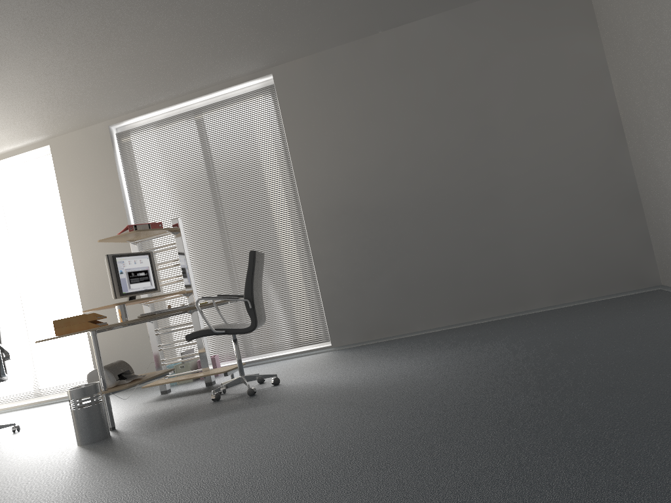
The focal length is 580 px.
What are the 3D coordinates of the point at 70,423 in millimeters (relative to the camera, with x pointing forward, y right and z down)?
(4877, -2224, 1444)

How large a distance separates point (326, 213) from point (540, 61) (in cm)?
247

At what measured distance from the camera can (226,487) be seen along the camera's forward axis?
2271mm

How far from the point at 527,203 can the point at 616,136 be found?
3.16 ft

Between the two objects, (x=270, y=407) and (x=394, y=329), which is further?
(x=394, y=329)

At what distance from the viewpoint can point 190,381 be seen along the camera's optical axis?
19.4 feet

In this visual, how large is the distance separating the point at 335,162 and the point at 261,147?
33.2 inches

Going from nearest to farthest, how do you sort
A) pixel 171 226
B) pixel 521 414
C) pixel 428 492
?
pixel 428 492 → pixel 521 414 → pixel 171 226

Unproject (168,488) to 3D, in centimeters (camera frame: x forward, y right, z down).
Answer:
(242, -69, 99)

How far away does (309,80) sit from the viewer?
5.93 meters

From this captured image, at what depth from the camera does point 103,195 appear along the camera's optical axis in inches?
258

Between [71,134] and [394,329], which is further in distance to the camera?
[71,134]

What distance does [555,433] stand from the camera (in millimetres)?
2067

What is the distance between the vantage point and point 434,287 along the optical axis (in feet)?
18.5

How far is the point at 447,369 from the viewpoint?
3.65 m

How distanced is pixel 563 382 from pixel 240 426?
1759 millimetres

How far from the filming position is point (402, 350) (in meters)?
4.89

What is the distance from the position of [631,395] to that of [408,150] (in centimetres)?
375

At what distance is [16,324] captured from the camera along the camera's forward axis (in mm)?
7070

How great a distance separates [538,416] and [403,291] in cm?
344

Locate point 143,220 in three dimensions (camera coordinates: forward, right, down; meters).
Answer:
(6.50, -2.14, -0.35)

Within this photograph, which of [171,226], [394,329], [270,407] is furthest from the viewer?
[171,226]
